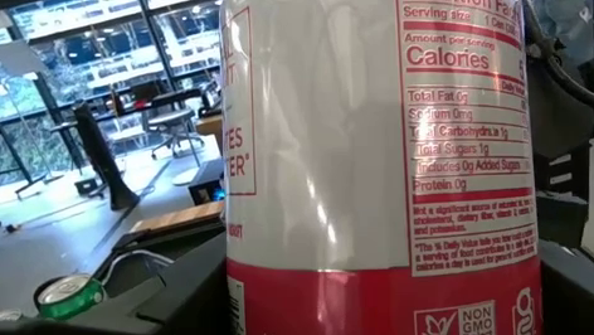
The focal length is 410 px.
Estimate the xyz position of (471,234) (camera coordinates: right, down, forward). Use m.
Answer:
(0.029, 0.011, 0.064)

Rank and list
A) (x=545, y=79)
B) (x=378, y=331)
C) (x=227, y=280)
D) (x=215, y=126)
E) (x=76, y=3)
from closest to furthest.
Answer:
(x=378, y=331) < (x=227, y=280) < (x=545, y=79) < (x=215, y=126) < (x=76, y=3)

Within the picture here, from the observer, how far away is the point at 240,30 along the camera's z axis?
0.266ft

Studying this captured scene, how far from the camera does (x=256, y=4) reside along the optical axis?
78mm

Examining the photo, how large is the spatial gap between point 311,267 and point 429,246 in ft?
0.064

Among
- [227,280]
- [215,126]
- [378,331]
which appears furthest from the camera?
[215,126]

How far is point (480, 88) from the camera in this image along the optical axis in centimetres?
6.9

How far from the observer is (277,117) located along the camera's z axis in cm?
7.3

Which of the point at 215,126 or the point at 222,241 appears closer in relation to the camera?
the point at 222,241

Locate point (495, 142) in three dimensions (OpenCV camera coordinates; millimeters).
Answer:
(35, -4, 69)

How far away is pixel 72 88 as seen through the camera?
4.656 meters

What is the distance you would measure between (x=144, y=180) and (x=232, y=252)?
4.716m

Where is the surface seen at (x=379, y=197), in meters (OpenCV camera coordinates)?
(0.013, 0.005, 0.065)

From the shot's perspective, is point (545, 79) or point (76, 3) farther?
point (76, 3)

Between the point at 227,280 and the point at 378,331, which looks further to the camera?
the point at 227,280

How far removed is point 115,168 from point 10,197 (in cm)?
185.0

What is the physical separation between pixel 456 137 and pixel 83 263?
11.249ft

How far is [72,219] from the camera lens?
412.0 cm

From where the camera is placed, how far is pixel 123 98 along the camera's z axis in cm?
462.0

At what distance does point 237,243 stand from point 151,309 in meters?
0.019

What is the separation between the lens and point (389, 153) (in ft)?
0.215

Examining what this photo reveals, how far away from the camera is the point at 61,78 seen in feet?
15.138

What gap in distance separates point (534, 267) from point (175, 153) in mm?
5053
